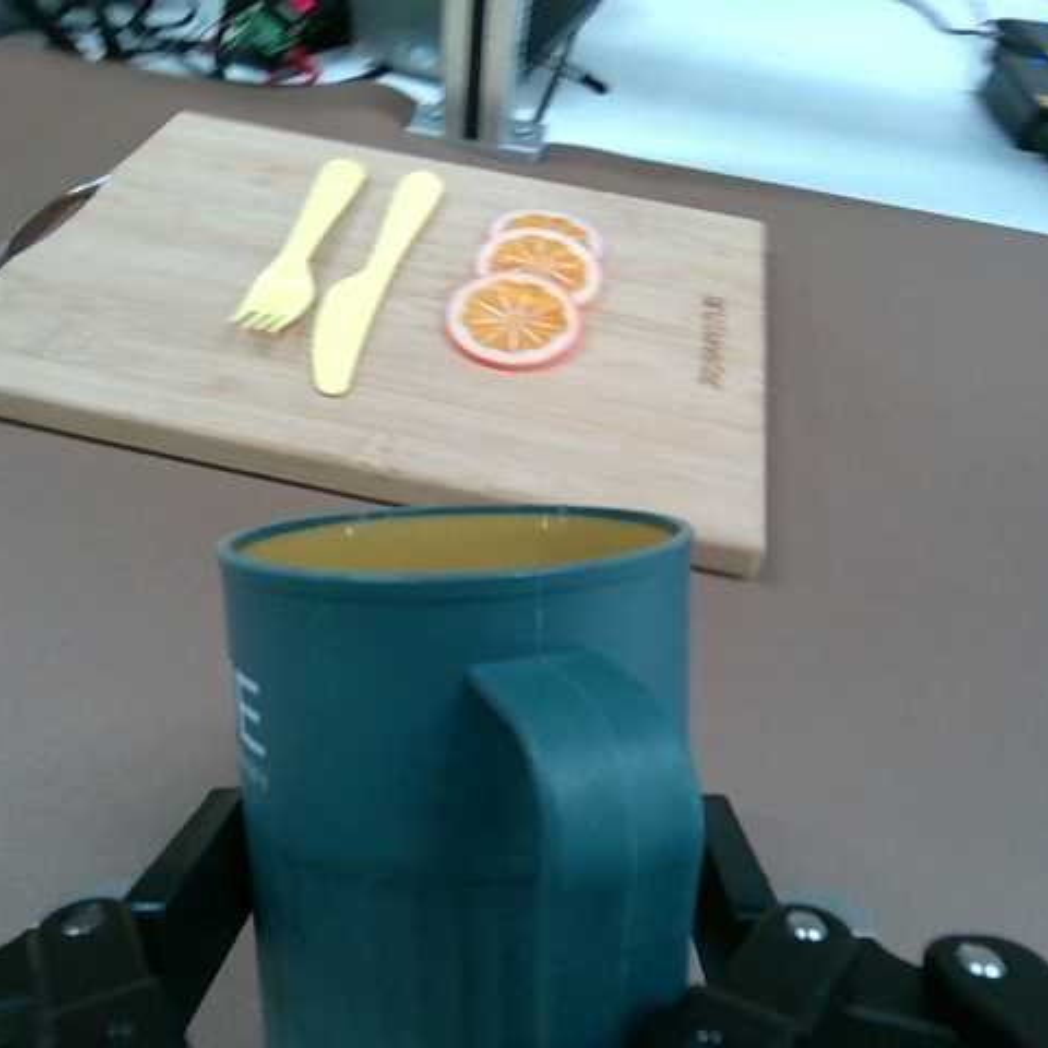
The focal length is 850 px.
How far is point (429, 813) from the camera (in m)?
0.10
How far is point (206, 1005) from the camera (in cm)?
20.2
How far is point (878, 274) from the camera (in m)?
0.46
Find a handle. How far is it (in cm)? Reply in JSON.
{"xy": [605, 752], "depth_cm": 9.1}
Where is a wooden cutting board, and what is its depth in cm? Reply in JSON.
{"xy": [101, 339], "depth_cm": 33.3}
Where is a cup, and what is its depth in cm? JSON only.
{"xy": [474, 817], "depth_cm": 10.3}
